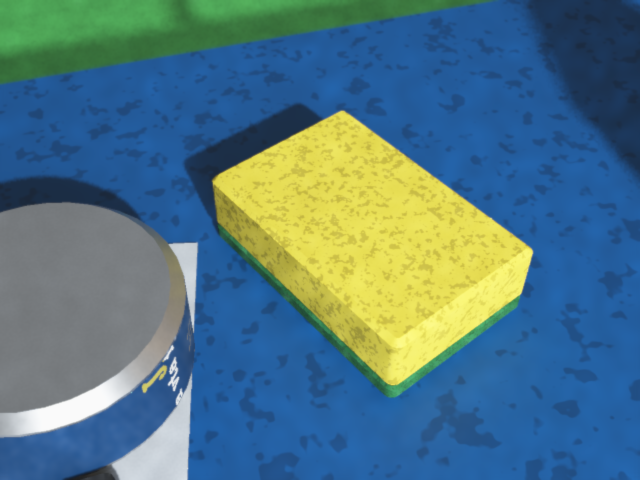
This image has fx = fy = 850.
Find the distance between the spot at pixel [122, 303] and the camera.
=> about 9 inches
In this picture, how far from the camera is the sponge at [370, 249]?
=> about 10 inches
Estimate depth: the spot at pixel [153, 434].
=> about 10 inches
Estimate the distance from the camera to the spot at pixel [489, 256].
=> about 10 inches
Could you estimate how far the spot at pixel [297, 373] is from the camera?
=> about 11 inches
